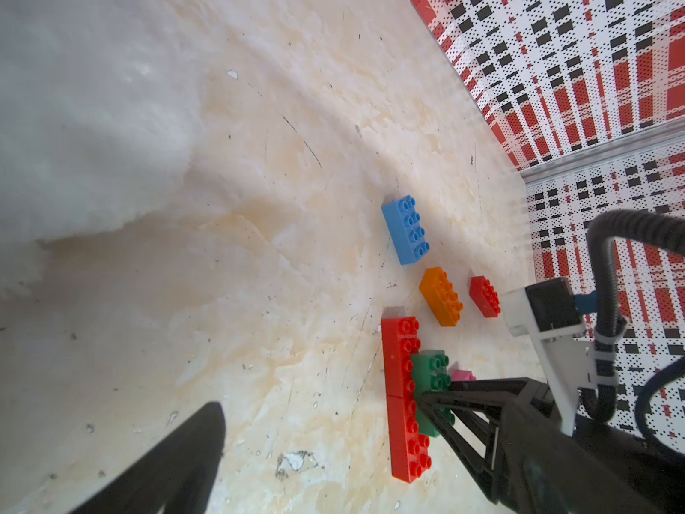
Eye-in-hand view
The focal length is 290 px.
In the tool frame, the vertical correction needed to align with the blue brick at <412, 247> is 4.2 cm down.
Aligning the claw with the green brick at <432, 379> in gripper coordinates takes 6.1 cm to the right and 11.9 cm down.
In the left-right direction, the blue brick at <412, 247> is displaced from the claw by 5.1 cm to the right.
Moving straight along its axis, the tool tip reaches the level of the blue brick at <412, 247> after 20.9 cm.
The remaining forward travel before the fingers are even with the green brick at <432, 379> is 11.8 cm.
